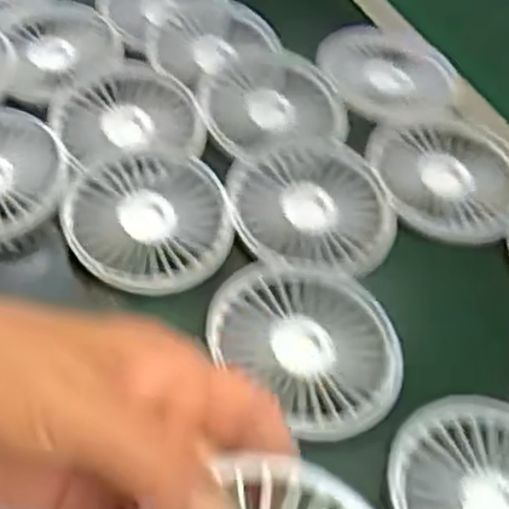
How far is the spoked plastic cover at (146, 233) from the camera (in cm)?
42.2
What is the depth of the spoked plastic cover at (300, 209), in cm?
43.6
